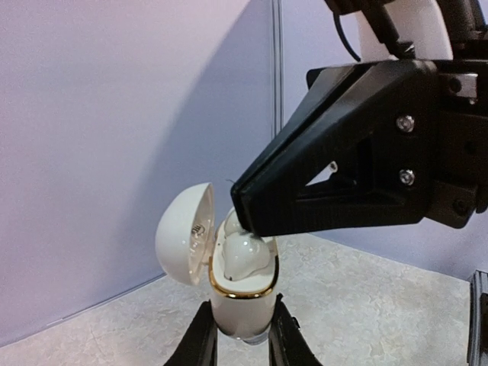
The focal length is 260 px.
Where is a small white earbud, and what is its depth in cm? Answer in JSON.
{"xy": [246, 252], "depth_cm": 7.7}
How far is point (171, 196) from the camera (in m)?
0.623
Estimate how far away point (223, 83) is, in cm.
68.2
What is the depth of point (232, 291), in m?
0.072
